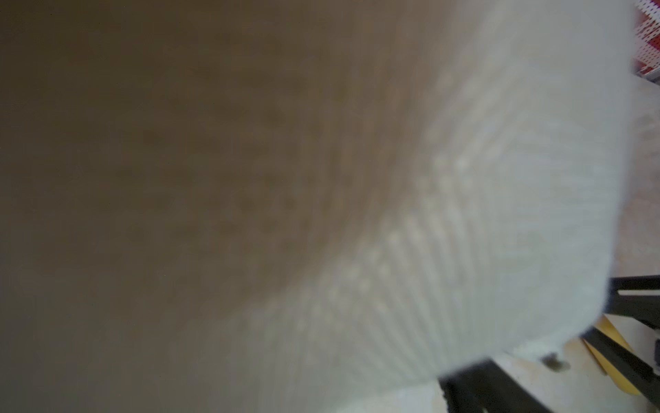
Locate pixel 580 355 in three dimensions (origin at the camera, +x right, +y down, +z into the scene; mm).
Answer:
(215, 123, 201)

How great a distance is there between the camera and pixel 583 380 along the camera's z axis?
0.20 metres

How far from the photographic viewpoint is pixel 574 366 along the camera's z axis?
19.6 centimetres

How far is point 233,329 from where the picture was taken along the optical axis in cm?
6.1

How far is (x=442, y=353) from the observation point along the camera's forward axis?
0.07 metres

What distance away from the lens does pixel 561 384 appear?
188 mm

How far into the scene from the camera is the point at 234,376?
0.201 feet

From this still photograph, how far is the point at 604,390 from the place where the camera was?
0.20 m

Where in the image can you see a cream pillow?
(464,214)

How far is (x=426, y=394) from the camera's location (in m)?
0.15
